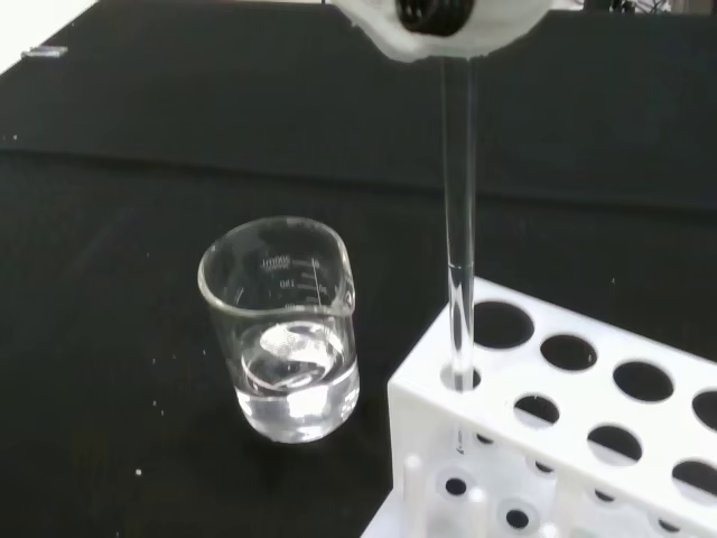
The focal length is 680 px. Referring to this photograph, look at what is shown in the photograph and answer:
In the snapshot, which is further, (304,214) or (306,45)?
(306,45)

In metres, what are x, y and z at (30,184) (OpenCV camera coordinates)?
(-0.262, -0.068, 0.546)

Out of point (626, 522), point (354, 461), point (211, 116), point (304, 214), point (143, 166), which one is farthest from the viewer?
point (211, 116)

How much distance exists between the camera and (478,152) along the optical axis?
536mm

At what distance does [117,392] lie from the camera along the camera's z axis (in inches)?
15.16

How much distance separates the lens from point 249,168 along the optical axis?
1.780 ft

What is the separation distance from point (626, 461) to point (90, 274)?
358mm

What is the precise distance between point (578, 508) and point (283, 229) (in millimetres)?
178

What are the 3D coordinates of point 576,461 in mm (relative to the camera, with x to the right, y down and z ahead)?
(73, 65, 236)

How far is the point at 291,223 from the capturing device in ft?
1.087

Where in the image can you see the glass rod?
(457, 269)

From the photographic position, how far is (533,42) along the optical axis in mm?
671

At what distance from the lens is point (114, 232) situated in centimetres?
49.4

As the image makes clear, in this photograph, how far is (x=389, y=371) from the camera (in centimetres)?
38.3

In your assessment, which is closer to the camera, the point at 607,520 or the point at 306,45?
the point at 607,520

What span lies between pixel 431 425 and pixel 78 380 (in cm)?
22.7

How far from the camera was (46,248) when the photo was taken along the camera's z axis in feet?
1.590

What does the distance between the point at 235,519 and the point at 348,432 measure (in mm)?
69
